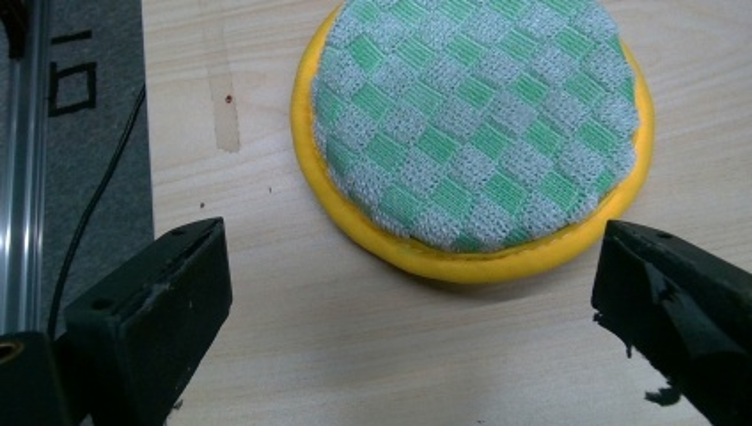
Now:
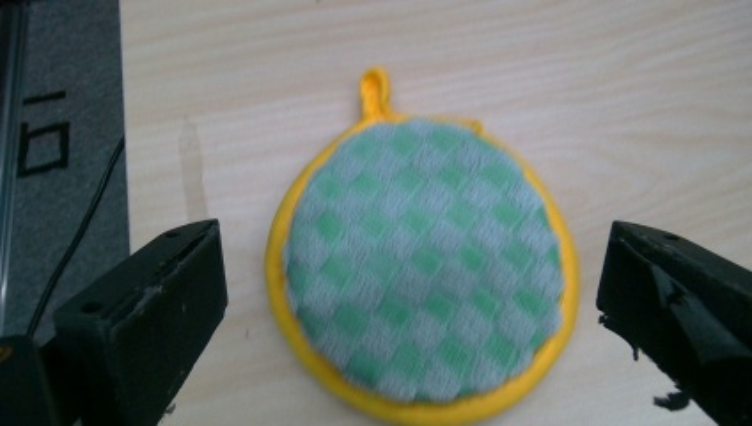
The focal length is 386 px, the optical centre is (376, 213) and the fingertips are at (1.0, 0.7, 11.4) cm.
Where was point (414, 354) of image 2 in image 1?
[458, 190]
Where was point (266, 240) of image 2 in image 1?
[292, 84]
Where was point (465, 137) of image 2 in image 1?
out of view
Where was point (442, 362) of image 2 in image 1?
[492, 199]
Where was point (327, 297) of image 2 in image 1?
[360, 128]
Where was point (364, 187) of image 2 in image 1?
[404, 13]
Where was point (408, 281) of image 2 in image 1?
[454, 114]
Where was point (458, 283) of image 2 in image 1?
[513, 115]
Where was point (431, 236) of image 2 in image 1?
[483, 67]
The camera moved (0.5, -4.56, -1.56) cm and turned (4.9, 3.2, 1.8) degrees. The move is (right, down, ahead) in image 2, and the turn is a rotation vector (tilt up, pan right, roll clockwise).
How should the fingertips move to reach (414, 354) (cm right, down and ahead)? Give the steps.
Same point in image 1: (458, 190)
Lens distortion: small
Corrected for the turn = (458, 190) rotated by (-4.9, -3.2, -1.8) degrees = (435, 221)
Shift in y = 221 - 354 = -133 px
Pixels from centre = 221 - 213 = 8 px
Depth = (focal length * move down - pixels from centre * move ahead) / shift = (386 * (-4.56) - 8 * (-1.56)) / (-133) = (-1760.16 - (-12.48)) / (-133) = -1747.68 / (-133) = 13.1 cm
Right of the camera = (x - centre x) * depth / focal length = (414 - 376) * 13.1 / 386 = 1.3 cm
Down from the camera = (y - centre y) * depth / focal length = (354 - 213) * 13.1 / 386 = 4.8 cm
From the fingertips = (right, down, depth) - fingertips = (1.3, 4.8, 13.1) - (1.0, 0.7, 11.4) = (0.3, 4.1, 1.7) cm
Would closing now pinch that exact spot? no
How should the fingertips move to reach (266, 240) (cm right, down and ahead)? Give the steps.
Same point in image 1: (292, 84)
Lens distortion: small
Corrected for the turn = (292, 84) rotated by (-4.9, -3.2, -1.8) degrees = (268, 121)
Shift in y = 121 - 240 = -119 px
Pixels from centre = 121 - 213 = -92 px
Depth = (focal length * move down - pixels from centre * move ahead) / shift = (386 * (-4.56) - (-92) * (-1.56)) / (-119) = (-1760.16 - 143.52) / (-119) = -1903.68 / (-119) = 16.0 cm
Right of the camera = (x - centre x) * depth / focal length = (266 - 376) * 16.0 / 386 = -4.6 cm
Down from the camera = (y - centre y) * depth / focal length = (240 - 213) * 16.0 / 386 = 1.1 cm
From the fingertips = (right, down, depth) - fingertips = (-4.6, 1.1, 16.0) - (1.0, 0.7, 11.4) = (-5.6, 0.4, 4.6) cm
Would closing now pinch that exact spot? no
